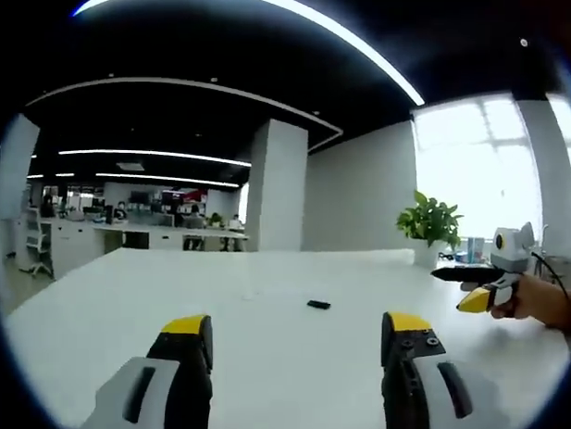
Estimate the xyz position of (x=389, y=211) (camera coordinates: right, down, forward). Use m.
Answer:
(1.391, -0.052, 2.379)

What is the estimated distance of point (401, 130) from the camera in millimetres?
2279

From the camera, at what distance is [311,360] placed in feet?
0.541

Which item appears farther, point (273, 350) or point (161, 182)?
point (161, 182)

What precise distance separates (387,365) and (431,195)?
2605 mm

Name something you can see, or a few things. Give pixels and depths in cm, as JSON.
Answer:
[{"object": "potted plant", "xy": [429, 221], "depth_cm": 73.2}, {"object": "white counter", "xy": [292, 363], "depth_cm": 15.9}]

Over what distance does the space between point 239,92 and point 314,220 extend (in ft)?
8.439

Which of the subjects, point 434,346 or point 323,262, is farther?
point 323,262

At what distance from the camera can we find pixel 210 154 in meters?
4.410

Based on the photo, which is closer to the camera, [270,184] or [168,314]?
[168,314]

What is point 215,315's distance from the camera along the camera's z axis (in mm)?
251

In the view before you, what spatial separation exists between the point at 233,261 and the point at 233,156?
4260 mm

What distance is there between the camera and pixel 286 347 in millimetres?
189

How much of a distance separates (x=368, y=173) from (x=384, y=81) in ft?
4.646

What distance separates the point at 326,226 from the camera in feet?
11.104

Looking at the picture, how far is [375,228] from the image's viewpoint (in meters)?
2.536

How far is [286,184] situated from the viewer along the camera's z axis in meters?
2.880

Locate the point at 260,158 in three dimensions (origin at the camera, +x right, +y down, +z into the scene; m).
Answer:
(-0.387, -0.856, 2.925)
